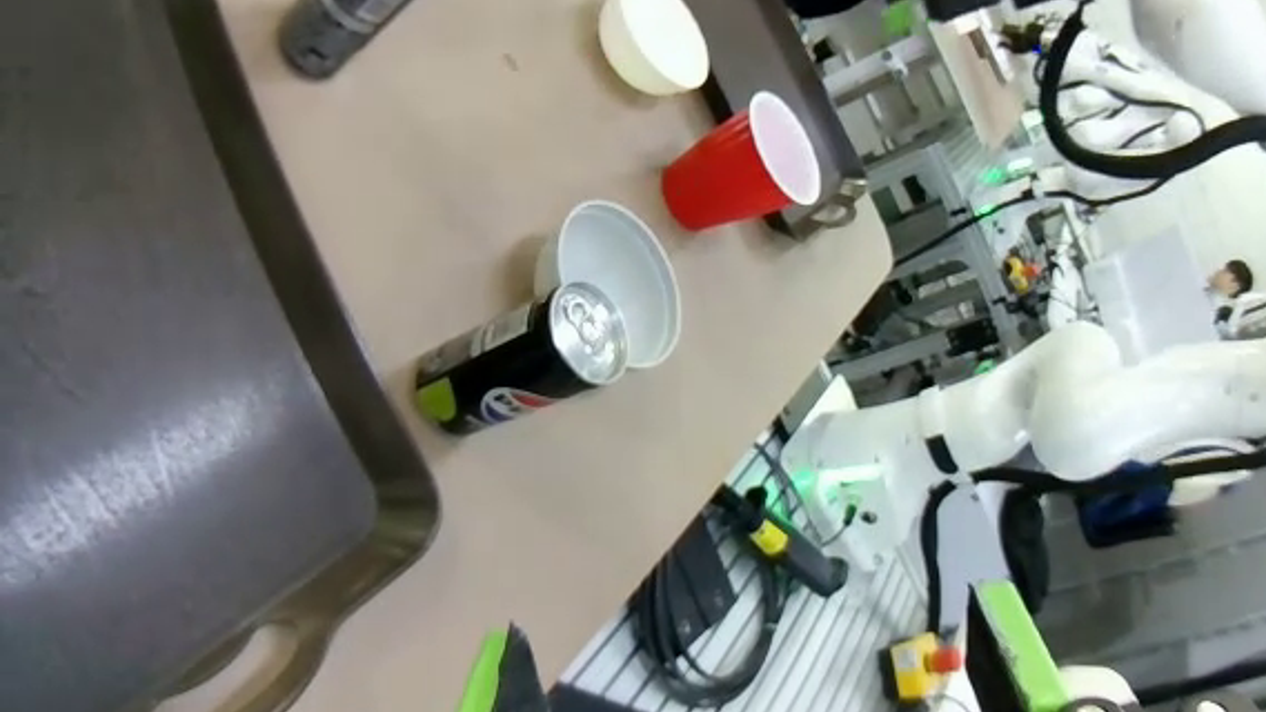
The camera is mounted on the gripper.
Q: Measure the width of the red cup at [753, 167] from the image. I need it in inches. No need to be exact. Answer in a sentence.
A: To fit around the red cup at [753, 167], the fingers should spread 3 in.
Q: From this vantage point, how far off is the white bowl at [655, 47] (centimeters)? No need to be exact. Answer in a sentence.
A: From where the picture was taken, the white bowl at [655, 47] is about 65 cm away.
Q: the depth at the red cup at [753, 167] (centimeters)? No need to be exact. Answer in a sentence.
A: Along the camera's viewing axis, the red cup at [753, 167] is 60 cm out.
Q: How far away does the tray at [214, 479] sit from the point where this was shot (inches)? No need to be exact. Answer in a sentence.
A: The camera is separated from the tray at [214, 479] by 12 in.
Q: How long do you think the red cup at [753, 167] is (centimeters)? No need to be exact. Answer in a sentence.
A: The span of the red cup at [753, 167] along its longest direction is 13 cm.
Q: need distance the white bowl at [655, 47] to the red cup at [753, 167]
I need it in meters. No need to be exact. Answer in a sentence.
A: A string stretched from the white bowl at [655, 47] to the red cup at [753, 167] would measure 0.14 m.
